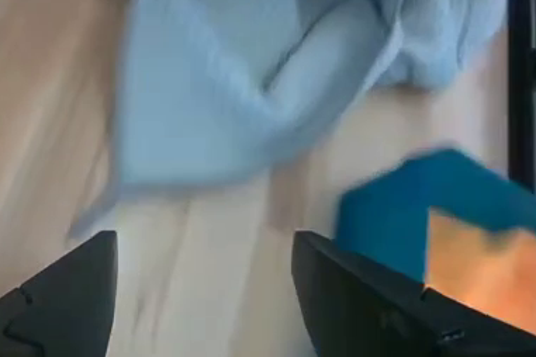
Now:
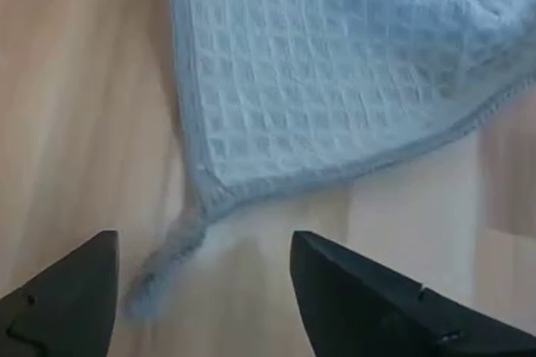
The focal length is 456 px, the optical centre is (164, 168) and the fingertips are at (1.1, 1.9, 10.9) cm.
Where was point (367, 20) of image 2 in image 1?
[217, 107]
